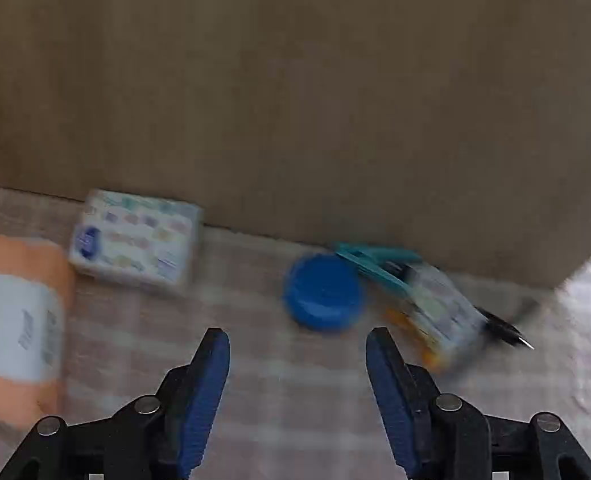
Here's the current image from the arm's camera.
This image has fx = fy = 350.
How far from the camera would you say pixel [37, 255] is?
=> 151 millimetres.
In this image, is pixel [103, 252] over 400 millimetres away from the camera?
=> No.
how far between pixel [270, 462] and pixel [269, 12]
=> 220 millimetres.
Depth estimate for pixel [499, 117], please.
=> 143 millimetres.
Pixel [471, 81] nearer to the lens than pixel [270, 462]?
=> Yes.
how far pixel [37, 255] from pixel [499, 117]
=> 249 millimetres.
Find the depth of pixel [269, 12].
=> 115 millimetres.
